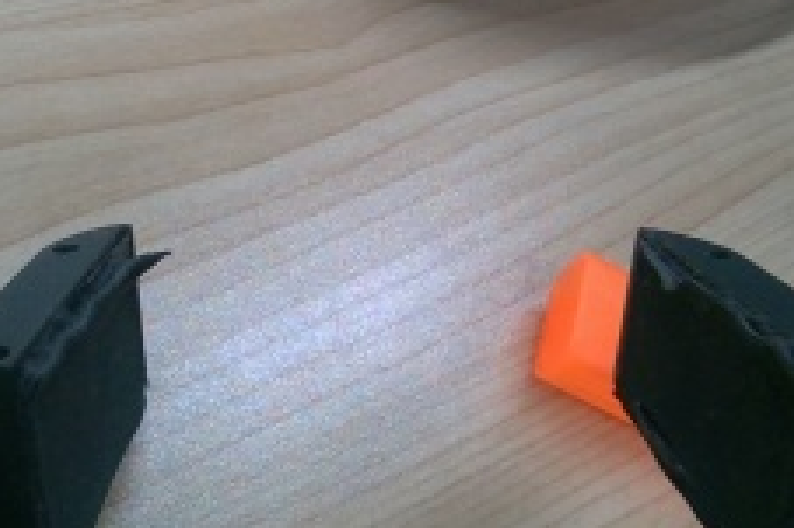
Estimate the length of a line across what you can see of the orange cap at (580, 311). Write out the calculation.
Actual size ≈ 2.5 cm
Edge pixels: (580, 253), (580, 400)
Apparent size = 400 - 253 = 147 px
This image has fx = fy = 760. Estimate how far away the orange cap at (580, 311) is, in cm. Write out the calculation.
Distance = focal length · actual size / apparent size = 760 · 2.5 / 147 = 12.9 cm
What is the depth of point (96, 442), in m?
0.078
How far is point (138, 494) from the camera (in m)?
0.103
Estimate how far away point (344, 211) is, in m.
0.138
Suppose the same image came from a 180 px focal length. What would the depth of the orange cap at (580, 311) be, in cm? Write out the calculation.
Distance = focal length · actual size / apparent size = 180 · 2.5 / 147 = 3.1 cm
